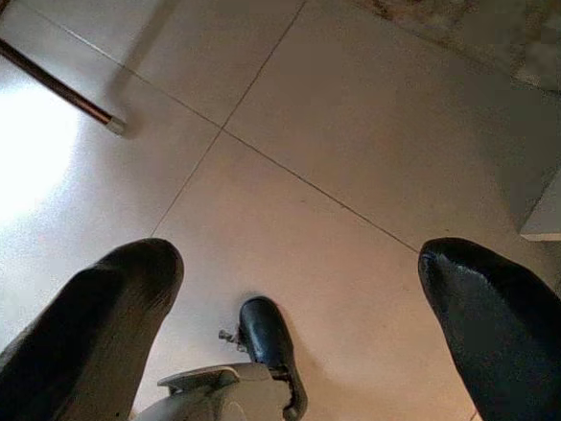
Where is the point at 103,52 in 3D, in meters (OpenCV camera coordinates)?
(-0.324, -0.288, 0.693)

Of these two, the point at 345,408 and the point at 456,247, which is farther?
the point at 345,408

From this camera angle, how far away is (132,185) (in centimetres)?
66.9

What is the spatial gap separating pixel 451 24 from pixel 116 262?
70.5cm

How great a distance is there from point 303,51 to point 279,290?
406mm

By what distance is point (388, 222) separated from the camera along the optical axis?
610 mm

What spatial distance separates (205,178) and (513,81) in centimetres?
52.4

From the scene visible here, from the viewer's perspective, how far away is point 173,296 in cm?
10.1

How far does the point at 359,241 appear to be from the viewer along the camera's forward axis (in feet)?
2.008

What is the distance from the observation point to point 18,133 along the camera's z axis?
70.1cm

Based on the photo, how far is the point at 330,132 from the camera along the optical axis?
635mm

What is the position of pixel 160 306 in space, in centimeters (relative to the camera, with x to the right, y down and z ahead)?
(-2.8, 2.3, 9.0)

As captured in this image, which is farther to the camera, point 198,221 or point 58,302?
point 198,221

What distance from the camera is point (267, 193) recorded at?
25.23 inches

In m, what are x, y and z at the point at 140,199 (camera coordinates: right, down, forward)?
(-0.244, -0.018, 0.665)

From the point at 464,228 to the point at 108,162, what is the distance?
0.609 meters

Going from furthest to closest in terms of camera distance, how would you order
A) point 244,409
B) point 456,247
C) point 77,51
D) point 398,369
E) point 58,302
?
point 77,51 → point 398,369 → point 244,409 → point 456,247 → point 58,302

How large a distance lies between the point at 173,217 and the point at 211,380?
40.9cm

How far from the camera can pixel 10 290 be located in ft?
2.224

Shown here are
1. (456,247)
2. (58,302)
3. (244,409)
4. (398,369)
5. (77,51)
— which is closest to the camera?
(58,302)

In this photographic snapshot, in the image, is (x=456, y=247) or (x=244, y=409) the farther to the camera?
(x=244, y=409)

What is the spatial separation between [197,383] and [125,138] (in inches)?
20.16

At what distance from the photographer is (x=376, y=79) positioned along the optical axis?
634mm
